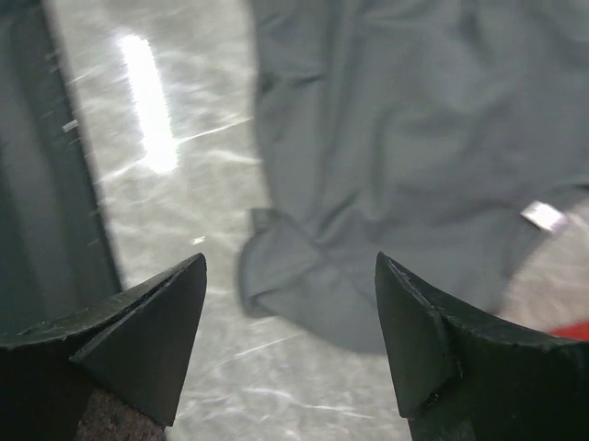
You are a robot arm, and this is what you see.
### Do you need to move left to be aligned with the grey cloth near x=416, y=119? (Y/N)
N.

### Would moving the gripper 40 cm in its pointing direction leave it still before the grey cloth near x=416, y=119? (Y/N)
N.

